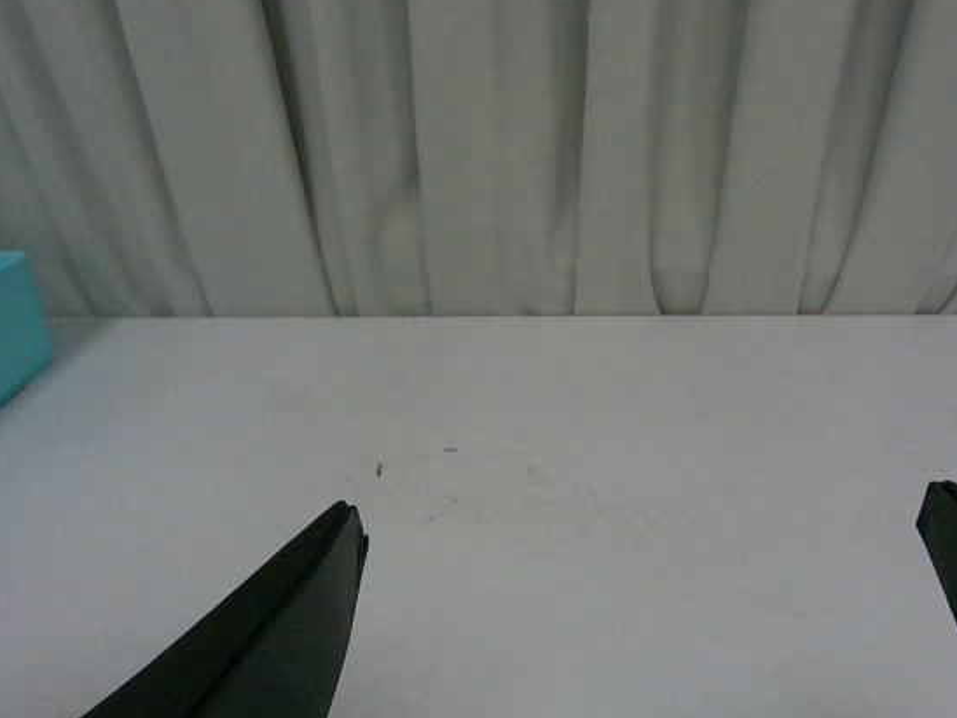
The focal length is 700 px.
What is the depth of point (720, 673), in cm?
36.5
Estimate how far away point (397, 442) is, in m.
0.531
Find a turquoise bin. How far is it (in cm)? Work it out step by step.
Pixel: (16, 327)
Edges: (25, 255), (25, 385)
Size in the image = 385 - 255 = 130 px
Real size: about 11.0 cm
Depth = focal length * real size / size in the image = 700 * 11.0 / 130 = 59.2 cm
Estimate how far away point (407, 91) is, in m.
0.550
